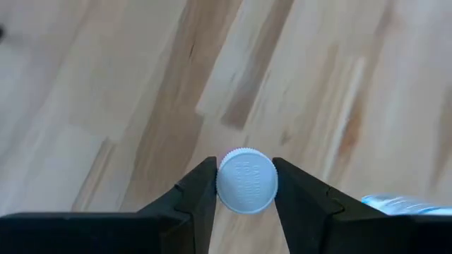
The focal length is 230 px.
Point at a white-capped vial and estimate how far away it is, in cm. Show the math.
Pixel: (245, 180)
Edges: (244, 214), (250, 148)
Size in the image = sqrt((250 - 244)^2 + (214 - 148)^2) = 66 px
Actual size ≈ 2.7 cm
Depth = focal length * actual size / size in the image = 230 * 2.7 / 66 = 9.4 cm
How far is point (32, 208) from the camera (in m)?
0.172
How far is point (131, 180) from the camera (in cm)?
18.3
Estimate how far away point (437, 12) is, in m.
0.238
